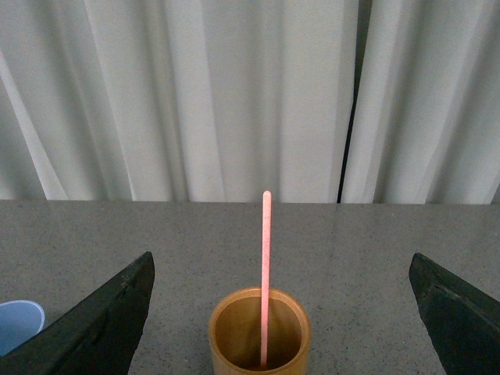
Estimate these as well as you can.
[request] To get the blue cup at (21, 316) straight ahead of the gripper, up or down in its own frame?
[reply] Down
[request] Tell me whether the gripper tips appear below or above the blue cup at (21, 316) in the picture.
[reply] Above
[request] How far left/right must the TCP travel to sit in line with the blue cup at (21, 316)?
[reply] Left 228 mm
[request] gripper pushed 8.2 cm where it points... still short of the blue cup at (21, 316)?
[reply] Yep
